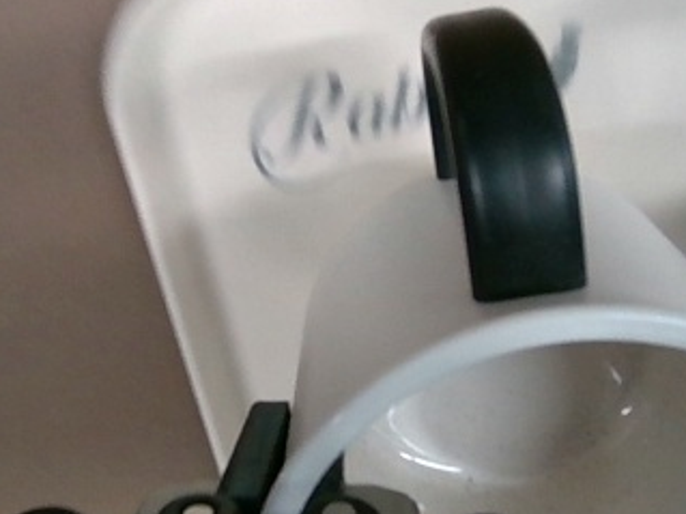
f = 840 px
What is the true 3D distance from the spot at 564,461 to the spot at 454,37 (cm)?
Approx. 11.8 centimetres.

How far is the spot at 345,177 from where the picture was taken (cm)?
Approx. 21.4 centimetres.

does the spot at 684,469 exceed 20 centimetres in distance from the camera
No.

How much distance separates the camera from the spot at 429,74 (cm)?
Approx. 13.0 centimetres.

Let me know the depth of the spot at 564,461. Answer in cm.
Approx. 19.5 centimetres.

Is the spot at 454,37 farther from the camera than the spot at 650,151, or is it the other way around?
The spot at 650,151.

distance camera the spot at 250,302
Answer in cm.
Approx. 22.6 centimetres.

